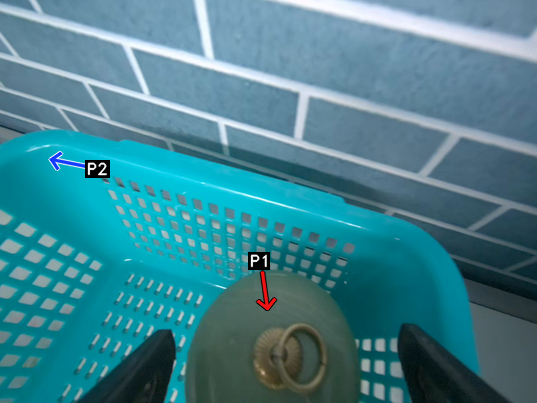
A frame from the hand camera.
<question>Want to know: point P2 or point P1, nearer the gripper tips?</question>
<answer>point P1</answer>
